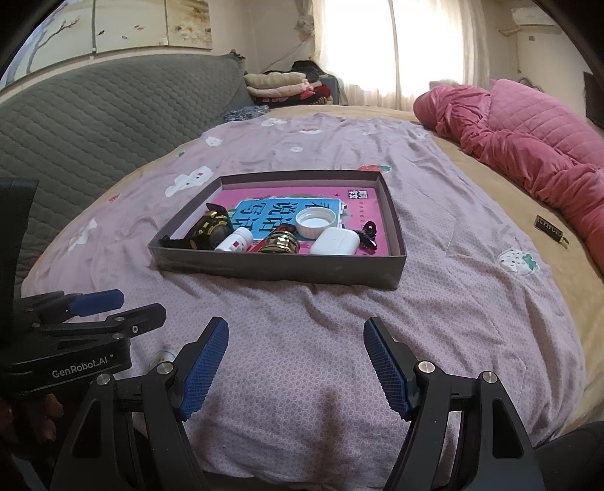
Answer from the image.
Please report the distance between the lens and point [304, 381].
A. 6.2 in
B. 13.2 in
A. 6.2 in

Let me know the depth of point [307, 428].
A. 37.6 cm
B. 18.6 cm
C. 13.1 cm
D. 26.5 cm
C. 13.1 cm

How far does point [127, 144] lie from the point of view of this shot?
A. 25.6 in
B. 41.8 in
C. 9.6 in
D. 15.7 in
A. 25.6 in

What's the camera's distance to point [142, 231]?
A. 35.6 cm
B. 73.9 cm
A. 35.6 cm

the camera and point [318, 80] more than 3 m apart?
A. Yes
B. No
B. No

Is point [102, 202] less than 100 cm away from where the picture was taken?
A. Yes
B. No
A. Yes

